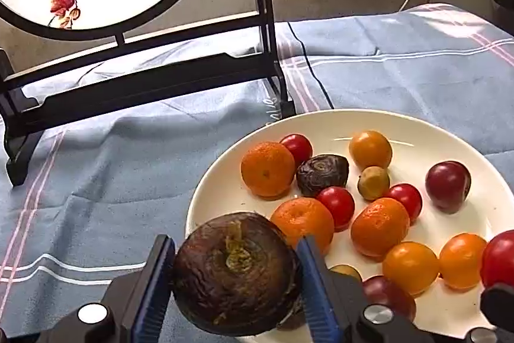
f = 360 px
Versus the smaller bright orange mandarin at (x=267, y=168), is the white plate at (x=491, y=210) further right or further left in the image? Right
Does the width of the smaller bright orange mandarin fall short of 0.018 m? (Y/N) N
